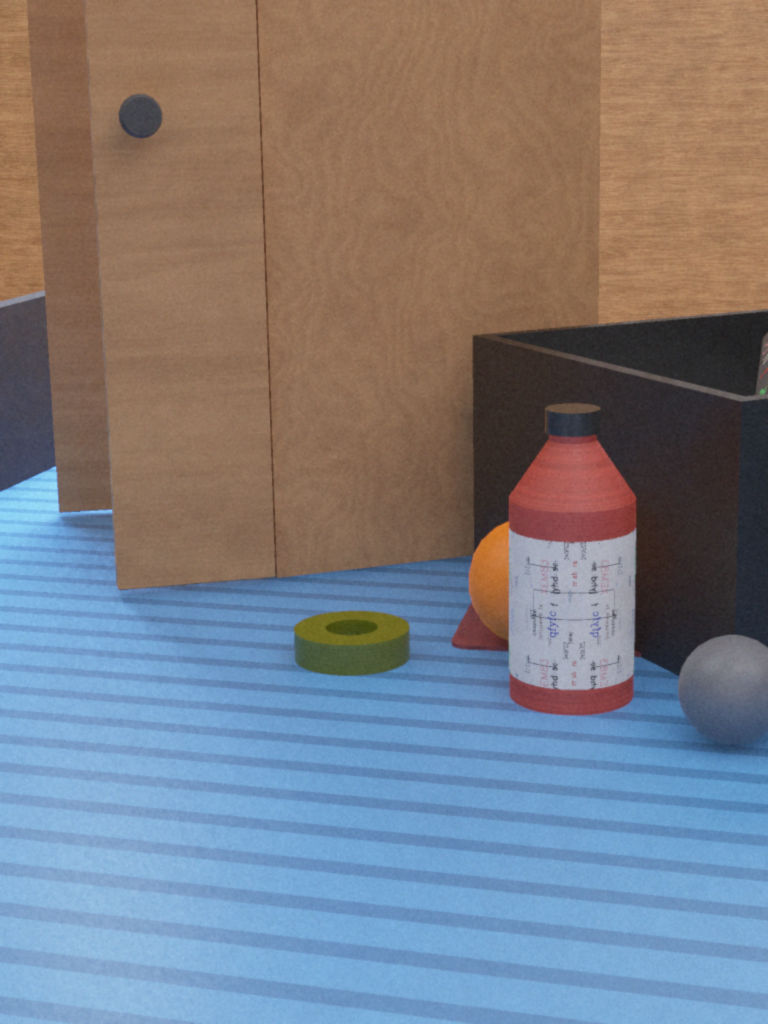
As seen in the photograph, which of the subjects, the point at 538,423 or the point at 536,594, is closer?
the point at 536,594

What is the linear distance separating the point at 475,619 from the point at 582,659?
0.183 m

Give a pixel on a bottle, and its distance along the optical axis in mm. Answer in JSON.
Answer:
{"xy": [572, 574], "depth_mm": 967}

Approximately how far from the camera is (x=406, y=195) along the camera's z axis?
1230 millimetres

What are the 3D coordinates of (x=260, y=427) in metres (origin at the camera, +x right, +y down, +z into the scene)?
(-0.084, -0.058, 1.225)

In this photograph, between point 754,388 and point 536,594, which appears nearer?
point 536,594

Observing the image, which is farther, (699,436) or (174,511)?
(174,511)

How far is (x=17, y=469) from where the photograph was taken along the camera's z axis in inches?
62.12

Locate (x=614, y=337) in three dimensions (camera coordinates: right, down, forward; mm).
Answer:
(162, -122, 1262)

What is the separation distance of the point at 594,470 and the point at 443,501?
1.079 feet

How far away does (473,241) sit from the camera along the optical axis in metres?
1.255

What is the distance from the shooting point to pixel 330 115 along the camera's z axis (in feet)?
3.937

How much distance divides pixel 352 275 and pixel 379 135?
96 millimetres

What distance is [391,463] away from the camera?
1270 mm

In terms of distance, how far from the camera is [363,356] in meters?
1.245

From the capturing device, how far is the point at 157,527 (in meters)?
1.223

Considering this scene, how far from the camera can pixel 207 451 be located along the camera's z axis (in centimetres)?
122.0

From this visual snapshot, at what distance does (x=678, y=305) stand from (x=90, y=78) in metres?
3.662
